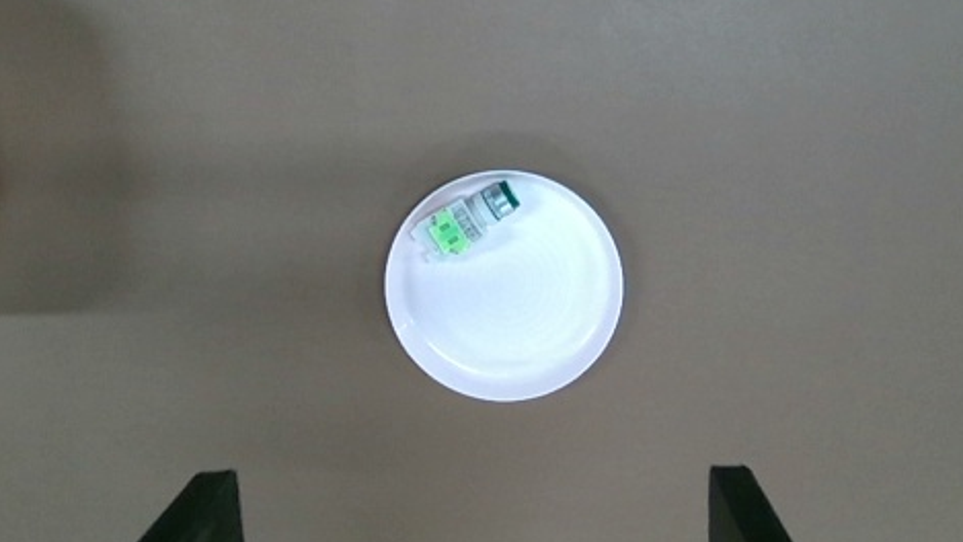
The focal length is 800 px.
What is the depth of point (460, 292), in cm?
63.2
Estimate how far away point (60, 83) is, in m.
0.613
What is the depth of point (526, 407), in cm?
64.9
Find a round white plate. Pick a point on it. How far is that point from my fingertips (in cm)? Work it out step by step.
Where the fingertips would meet: at (475, 483), depth ≈ 16.4 cm
Round white plate: at (512, 319), depth ≈ 63.5 cm
Ahead = object depth - fingertip depth = 63.5 - 16.4 = 47.1 cm
Right of the fingertips ≈ -0.2 cm
Down from the fingertips ≈ 4.0 cm
Straight-line distance = √(ahead² + right² + down²) = √(47.1² + (-0.2)² + 4.0²) = 47.3 cm
